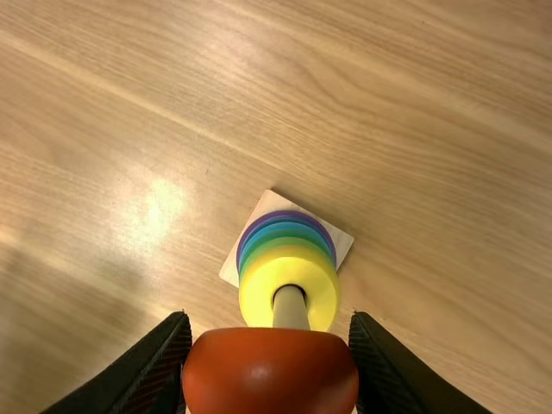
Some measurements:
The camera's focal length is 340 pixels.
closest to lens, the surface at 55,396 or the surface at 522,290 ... the surface at 55,396
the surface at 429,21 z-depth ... 28 cm
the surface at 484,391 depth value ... 29 cm
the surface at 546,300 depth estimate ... 29 cm
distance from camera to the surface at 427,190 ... 29 cm
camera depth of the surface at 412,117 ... 28 cm
